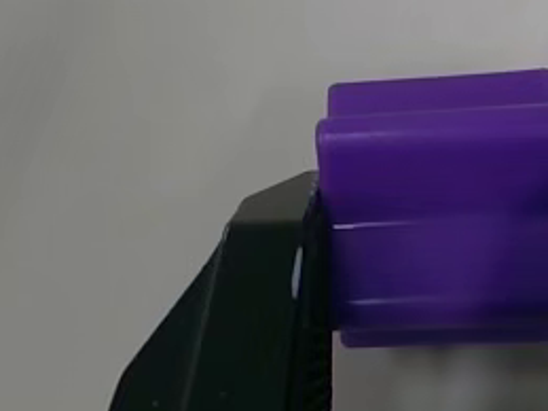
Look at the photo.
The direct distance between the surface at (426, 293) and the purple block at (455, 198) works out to 1.1 cm.
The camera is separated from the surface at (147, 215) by 12.6 cm.
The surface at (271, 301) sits 7.0 cm from the camera.
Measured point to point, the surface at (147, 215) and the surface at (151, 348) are 5.8 cm apart.
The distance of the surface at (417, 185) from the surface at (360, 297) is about 1.3 cm.
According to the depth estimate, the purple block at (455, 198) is 8.5 cm from the camera.
